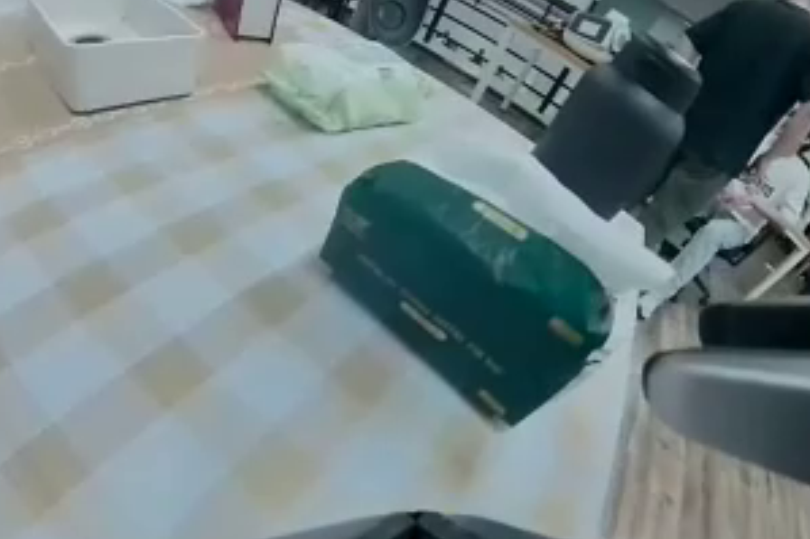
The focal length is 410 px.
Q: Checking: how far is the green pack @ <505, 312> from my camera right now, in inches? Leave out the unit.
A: 8.0
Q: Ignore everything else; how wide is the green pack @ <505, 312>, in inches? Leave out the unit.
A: 3.7
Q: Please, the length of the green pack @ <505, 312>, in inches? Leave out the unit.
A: 6.1
